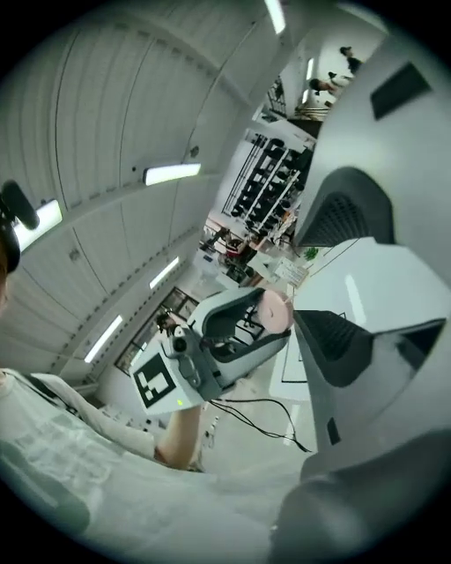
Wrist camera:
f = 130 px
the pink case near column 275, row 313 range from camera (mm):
136
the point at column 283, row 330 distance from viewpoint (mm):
127
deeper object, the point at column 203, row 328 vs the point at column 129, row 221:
point at column 129, row 221
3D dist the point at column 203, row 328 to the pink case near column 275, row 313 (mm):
92
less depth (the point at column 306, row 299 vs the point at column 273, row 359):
point at column 306, row 299
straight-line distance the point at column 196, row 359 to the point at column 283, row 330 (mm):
106
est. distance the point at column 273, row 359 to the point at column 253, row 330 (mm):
989
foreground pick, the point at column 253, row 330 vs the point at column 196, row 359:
point at column 196, row 359
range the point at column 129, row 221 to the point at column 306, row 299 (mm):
2526
